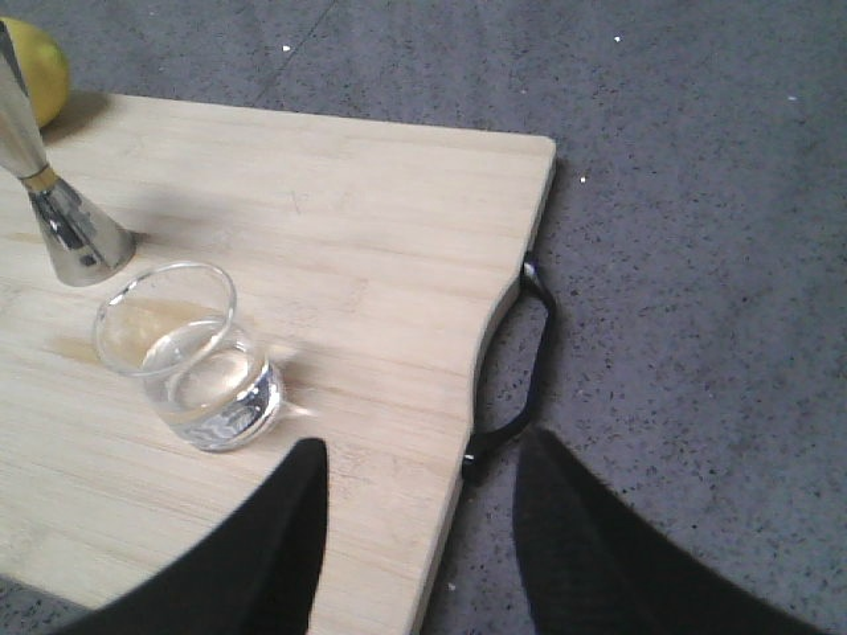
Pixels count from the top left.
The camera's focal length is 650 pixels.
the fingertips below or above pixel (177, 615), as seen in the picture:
above
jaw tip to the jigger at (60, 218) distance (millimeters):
256
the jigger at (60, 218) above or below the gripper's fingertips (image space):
above
